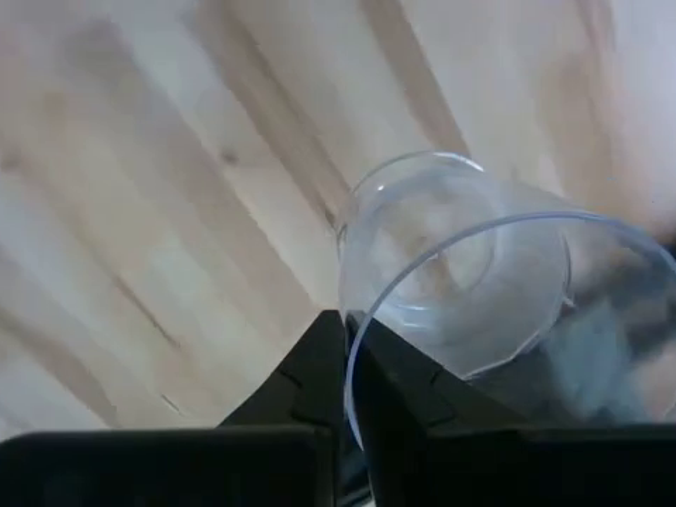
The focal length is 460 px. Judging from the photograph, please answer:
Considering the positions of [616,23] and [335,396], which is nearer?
[335,396]

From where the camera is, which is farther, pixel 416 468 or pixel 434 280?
pixel 434 280

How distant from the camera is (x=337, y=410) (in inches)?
2.47

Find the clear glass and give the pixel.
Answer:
(504,288)

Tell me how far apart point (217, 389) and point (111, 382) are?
0.239 feet

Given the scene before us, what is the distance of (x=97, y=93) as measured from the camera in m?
0.235

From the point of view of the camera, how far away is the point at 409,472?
6.7cm

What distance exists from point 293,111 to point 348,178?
0.050 m

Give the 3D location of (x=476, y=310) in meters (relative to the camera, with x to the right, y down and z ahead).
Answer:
(0.051, 0.021, 0.172)

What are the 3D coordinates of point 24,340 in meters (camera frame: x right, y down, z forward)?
(-0.205, 0.057, 0.286)

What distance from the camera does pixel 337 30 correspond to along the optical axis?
0.241m

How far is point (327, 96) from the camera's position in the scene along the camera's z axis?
254 millimetres

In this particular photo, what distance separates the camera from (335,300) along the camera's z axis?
30.7cm

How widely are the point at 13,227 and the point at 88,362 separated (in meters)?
0.102

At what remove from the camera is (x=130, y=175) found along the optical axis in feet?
0.835

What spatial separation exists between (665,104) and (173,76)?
0.288 m

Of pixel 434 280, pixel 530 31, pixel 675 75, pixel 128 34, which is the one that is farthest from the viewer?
pixel 675 75

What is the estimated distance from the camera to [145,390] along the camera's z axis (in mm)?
315
